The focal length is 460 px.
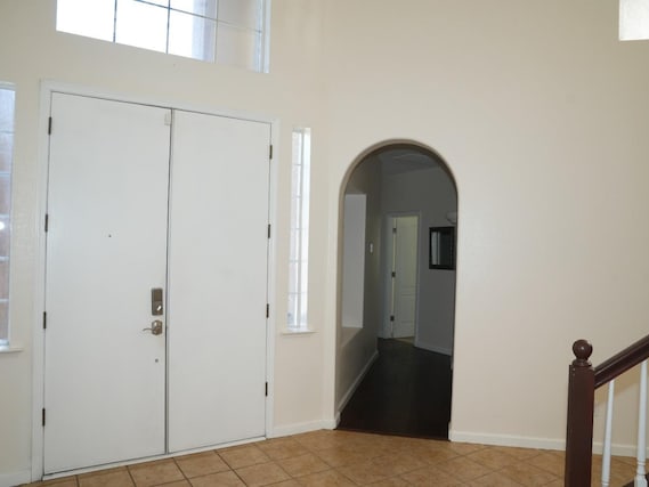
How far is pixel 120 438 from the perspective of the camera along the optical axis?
3.22m

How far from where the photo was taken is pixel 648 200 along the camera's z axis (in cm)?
348

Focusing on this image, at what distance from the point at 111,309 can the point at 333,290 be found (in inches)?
68.2

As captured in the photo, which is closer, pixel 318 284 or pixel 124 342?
pixel 124 342

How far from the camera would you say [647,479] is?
202 cm

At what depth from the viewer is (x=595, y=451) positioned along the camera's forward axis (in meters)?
3.52

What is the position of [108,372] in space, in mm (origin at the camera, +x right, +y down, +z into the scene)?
(-1481, 886, 3187)

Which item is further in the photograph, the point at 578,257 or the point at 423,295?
the point at 423,295

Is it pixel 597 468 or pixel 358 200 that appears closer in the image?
pixel 597 468

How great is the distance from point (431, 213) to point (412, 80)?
374 cm

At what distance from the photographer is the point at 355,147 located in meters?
3.93

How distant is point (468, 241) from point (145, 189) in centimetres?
255

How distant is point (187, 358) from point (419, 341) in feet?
15.9

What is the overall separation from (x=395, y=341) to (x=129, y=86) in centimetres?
615

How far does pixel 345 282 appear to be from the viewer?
593 centimetres

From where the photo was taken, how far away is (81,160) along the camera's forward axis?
3.12 m

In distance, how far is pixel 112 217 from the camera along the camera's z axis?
10.5 ft

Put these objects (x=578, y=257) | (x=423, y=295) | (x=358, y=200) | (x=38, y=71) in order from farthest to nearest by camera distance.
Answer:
1. (x=423, y=295)
2. (x=358, y=200)
3. (x=578, y=257)
4. (x=38, y=71)

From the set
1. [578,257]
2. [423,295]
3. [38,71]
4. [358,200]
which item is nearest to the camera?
[38,71]

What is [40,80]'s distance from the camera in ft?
9.86

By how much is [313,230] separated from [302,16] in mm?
1800

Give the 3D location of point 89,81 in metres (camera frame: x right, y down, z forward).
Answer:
(-1.58, -1.09, 3.13)

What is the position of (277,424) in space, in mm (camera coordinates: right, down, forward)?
(-382, 1487, 3759)
